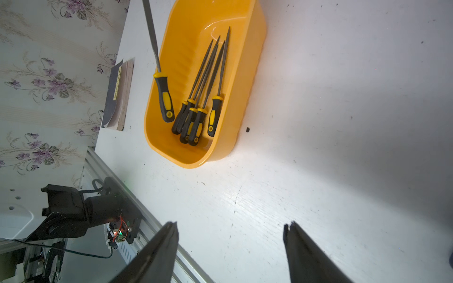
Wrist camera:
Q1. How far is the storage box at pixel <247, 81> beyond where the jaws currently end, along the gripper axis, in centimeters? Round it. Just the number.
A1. 16

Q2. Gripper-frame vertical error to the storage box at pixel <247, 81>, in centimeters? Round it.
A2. 6 up

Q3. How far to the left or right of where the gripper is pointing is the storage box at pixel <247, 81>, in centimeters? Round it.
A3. 3 right

